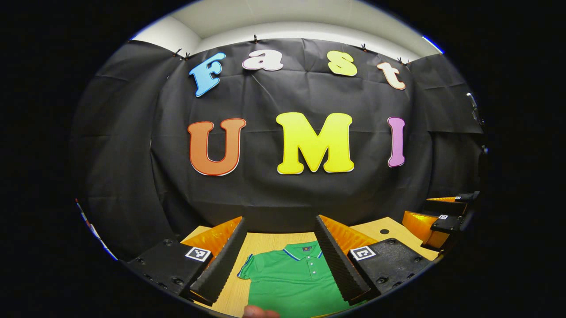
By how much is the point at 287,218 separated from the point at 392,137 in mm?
689

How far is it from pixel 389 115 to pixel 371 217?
623mm

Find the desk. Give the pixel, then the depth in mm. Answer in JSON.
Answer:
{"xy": [265, 240], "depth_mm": 529}

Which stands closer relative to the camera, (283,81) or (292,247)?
(292,247)

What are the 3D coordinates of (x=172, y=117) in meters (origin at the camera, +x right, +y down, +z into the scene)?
(-0.577, -0.267, 0.541)

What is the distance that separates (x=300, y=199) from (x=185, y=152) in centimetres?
59.9

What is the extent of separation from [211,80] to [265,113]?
395mm

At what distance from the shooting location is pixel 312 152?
1.883ft

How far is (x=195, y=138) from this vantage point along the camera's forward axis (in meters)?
0.575

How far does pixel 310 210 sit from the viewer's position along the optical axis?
58.6cm

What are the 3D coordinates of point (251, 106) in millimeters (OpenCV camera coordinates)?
(-137, -282, 576)

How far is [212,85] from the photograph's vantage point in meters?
0.566

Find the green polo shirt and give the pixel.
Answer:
(292, 278)

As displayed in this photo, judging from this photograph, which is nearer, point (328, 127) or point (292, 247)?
point (292, 247)

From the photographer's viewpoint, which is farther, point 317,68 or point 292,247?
point 317,68

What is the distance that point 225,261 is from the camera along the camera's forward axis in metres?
0.070

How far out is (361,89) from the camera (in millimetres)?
580

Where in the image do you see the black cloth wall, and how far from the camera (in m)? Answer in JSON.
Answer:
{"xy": [283, 194], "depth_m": 0.582}

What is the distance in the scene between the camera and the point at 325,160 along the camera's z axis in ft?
1.895

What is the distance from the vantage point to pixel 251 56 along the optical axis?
559mm
